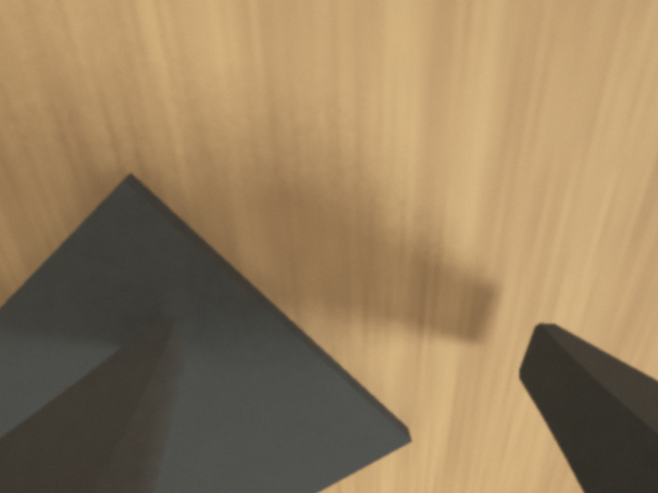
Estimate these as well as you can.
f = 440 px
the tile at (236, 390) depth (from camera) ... 11 centimeters
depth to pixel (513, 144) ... 10 centimeters
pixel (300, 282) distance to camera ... 11 centimeters
